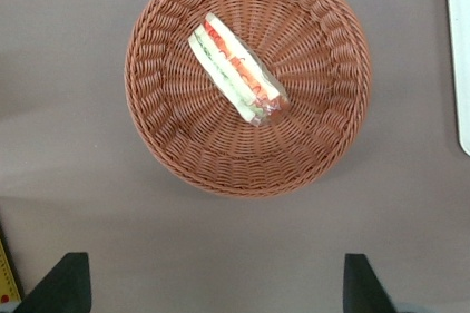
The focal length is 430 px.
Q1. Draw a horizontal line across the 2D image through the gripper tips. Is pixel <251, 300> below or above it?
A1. below

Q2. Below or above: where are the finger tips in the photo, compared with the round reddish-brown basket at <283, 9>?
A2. below

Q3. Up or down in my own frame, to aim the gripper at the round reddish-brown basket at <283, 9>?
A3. up

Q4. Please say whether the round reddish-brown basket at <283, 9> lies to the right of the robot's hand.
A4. yes

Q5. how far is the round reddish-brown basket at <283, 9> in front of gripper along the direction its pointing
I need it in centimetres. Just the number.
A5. 39.4

